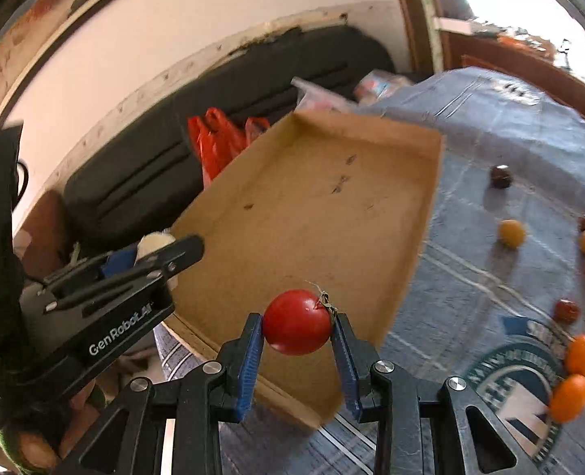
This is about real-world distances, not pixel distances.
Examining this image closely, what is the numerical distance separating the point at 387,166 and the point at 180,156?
98.0 cm

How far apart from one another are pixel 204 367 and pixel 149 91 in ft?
4.494

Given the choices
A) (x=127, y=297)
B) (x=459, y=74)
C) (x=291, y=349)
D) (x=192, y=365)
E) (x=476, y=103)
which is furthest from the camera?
(x=459, y=74)

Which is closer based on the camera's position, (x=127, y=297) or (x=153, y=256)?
(x=127, y=297)

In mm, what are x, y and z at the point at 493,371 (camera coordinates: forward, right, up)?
(109, 137, -88)

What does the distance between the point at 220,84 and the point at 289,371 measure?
109.2cm

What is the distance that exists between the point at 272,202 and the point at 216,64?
1114mm

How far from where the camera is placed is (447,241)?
186 mm

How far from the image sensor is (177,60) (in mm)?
912

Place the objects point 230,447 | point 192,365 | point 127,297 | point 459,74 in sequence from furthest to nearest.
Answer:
point 459,74 > point 192,365 > point 230,447 > point 127,297

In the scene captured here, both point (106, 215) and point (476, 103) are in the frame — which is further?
point (106, 215)

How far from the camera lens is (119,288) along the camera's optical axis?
0.276 feet

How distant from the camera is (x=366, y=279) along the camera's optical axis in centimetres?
18.3

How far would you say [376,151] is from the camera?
275 millimetres

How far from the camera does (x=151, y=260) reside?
11.4 cm

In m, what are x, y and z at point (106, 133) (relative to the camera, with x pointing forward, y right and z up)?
(0.977, -0.993, 0.577)

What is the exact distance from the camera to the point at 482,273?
0.156 metres

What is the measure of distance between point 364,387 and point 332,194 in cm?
20.3

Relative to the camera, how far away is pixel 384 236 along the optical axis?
0.203 meters

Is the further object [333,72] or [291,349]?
[333,72]

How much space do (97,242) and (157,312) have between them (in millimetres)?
1384

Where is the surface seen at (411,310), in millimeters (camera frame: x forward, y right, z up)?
(162, 87, -52)

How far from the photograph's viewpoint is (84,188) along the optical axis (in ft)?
3.055
